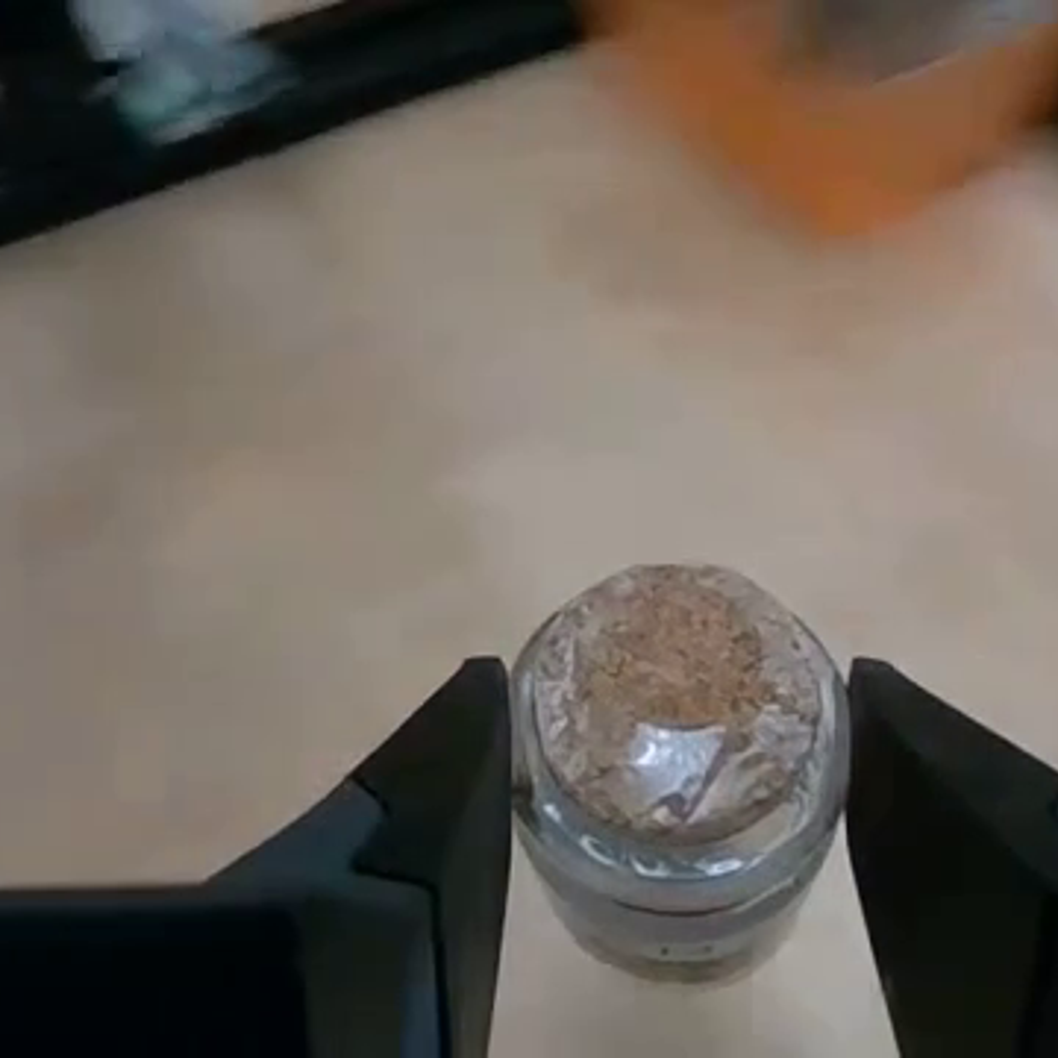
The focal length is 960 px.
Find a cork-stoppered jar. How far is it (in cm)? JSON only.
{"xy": [677, 680], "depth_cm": 9.8}
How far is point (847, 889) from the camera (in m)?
0.235
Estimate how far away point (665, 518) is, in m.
0.302
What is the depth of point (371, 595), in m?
0.290
